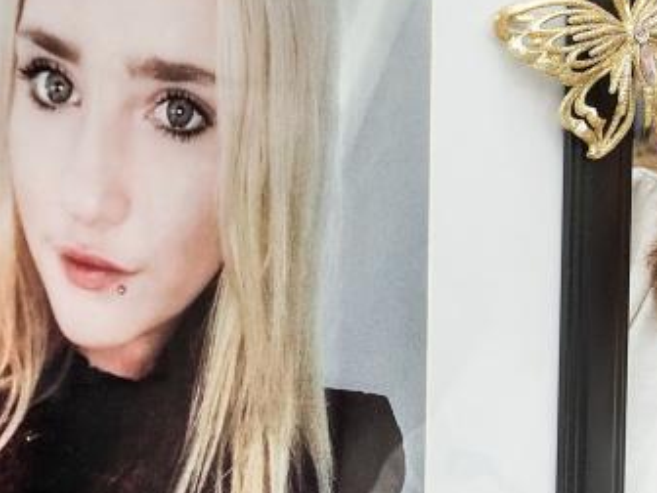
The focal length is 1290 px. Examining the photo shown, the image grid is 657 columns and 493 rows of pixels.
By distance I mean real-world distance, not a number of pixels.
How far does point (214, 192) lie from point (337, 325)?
0.30 ft

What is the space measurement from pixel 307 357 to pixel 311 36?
153mm

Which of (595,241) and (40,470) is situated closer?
(40,470)

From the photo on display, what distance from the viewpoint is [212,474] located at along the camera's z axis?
61 cm

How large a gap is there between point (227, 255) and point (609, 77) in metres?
0.24

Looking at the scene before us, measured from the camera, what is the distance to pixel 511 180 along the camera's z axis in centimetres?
68

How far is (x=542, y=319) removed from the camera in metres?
0.69

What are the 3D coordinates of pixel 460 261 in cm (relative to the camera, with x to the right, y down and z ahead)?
(7, 1, 66)

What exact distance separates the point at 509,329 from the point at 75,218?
24 centimetres

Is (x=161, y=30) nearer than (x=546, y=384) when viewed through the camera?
Yes

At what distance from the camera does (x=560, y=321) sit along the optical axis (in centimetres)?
70

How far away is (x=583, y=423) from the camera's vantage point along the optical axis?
2.29 ft

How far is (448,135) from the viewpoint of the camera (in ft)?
2.15

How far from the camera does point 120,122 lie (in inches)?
22.6

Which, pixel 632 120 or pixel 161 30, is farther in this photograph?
pixel 632 120

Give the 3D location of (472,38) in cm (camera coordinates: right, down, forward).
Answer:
(7, -11, 66)

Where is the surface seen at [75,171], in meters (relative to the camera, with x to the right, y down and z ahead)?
(-0.11, -0.03, 0.57)

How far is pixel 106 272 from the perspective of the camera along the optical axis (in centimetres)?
58

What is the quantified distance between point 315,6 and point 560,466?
28 centimetres

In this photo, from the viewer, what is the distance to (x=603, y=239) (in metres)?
0.70

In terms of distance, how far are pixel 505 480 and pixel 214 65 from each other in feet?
0.89
